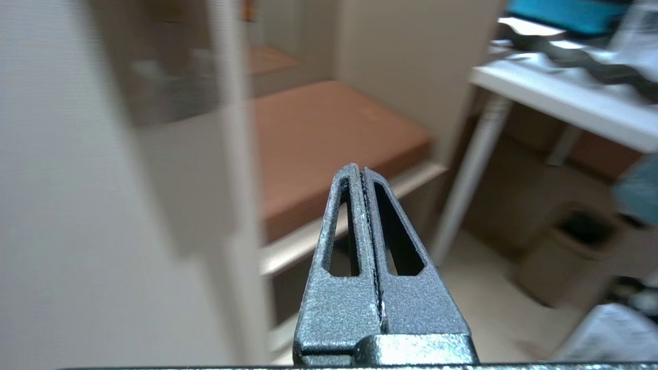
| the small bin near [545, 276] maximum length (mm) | 336 |
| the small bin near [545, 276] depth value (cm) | 106.4 |
